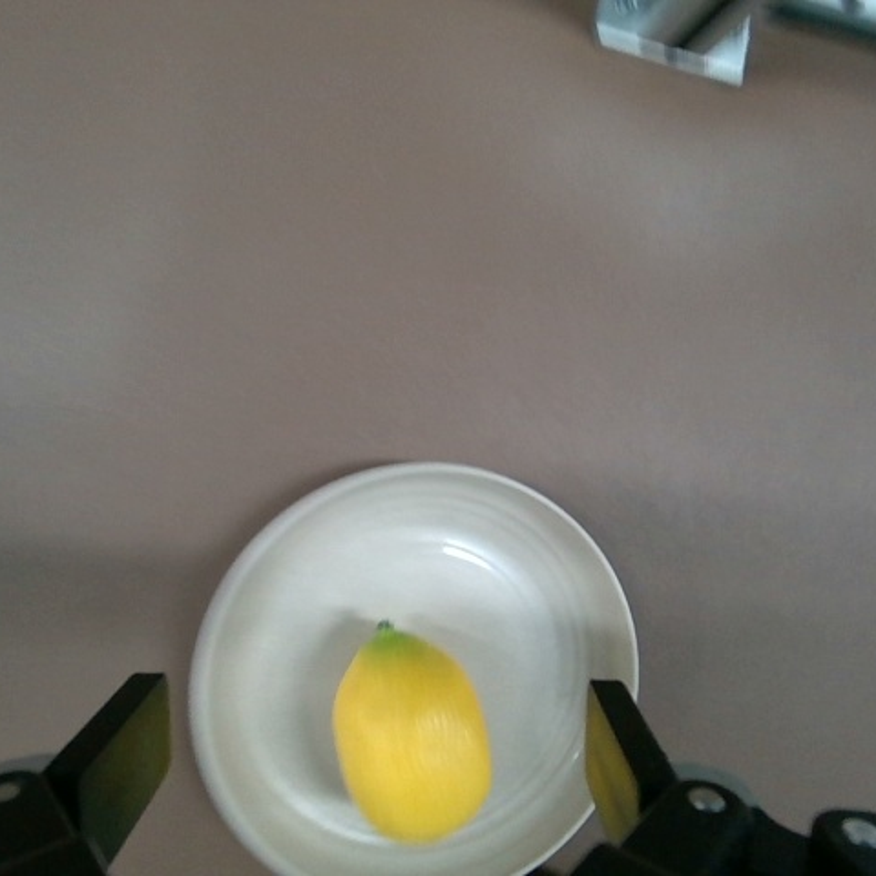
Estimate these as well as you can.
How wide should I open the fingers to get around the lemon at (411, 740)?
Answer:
59 millimetres
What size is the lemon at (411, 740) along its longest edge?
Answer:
84 millimetres
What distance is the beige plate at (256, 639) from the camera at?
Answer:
306 millimetres
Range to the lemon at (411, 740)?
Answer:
263 millimetres
